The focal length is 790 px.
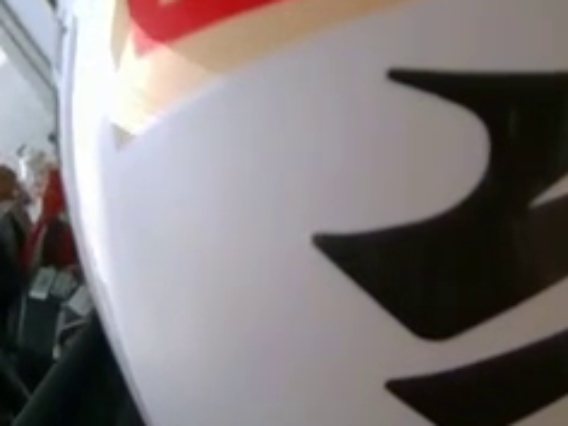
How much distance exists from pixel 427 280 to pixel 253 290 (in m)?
0.014

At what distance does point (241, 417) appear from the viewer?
0.224ft

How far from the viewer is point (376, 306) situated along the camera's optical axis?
6.0 centimetres

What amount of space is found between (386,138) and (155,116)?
0.058 feet

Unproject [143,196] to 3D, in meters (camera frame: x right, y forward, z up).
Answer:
(-0.011, 0.063, 0.001)

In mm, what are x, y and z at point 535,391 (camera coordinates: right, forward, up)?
(20, 62, -15)

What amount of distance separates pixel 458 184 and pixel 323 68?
1.2 cm

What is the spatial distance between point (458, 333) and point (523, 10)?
0.024 m

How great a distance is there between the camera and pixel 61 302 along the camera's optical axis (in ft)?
1.641

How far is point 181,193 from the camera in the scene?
0.061 meters

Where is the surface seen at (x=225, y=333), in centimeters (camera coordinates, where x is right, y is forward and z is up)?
(-0.5, 6.5, -1.0)

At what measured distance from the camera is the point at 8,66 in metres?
3.091

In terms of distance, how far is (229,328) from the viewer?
0.064 m

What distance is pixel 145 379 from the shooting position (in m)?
0.073

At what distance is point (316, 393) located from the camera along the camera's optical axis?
64 millimetres

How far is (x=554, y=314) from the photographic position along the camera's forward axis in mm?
59

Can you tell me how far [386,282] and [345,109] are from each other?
1.3cm
